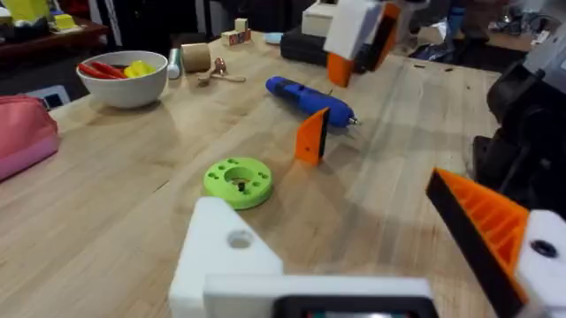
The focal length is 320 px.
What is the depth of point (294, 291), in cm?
10.0
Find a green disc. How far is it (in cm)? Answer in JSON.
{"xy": [239, 181], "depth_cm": 43.4}
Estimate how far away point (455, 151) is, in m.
0.518
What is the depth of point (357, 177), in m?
0.454
